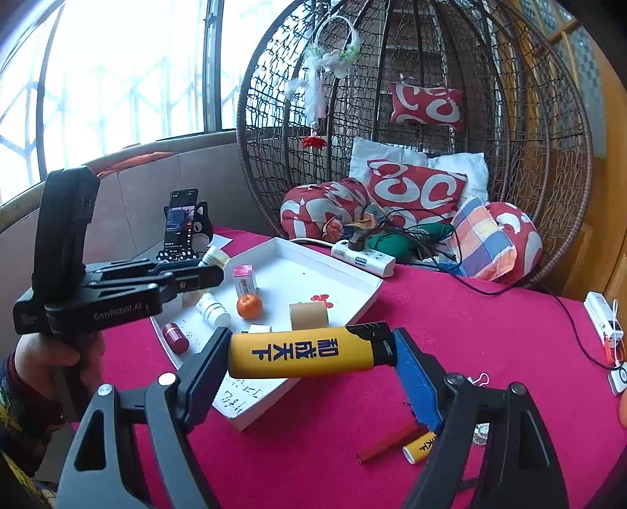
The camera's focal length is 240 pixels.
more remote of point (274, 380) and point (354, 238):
Point (354, 238)
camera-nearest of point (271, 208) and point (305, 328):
Point (305, 328)
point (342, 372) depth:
100 mm
